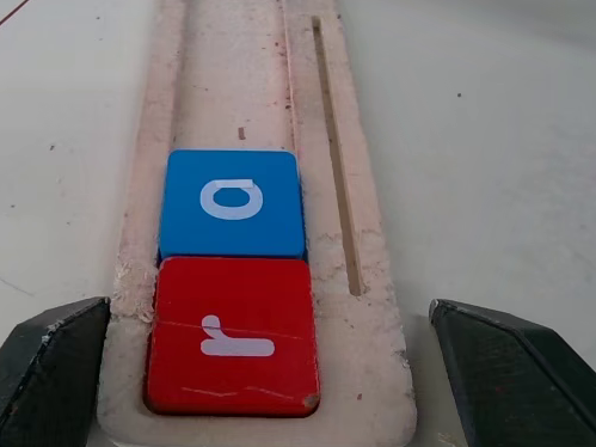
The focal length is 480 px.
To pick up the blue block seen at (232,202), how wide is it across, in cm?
3.1 cm
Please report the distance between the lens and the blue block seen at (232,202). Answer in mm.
107 mm
